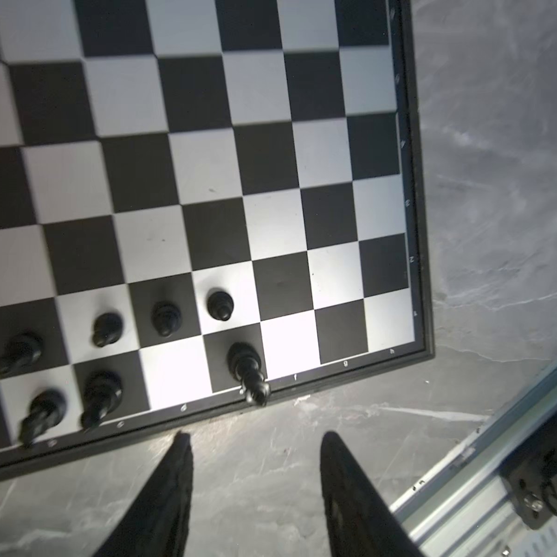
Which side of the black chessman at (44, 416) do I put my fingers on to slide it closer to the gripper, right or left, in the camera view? left
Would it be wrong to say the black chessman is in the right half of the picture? yes
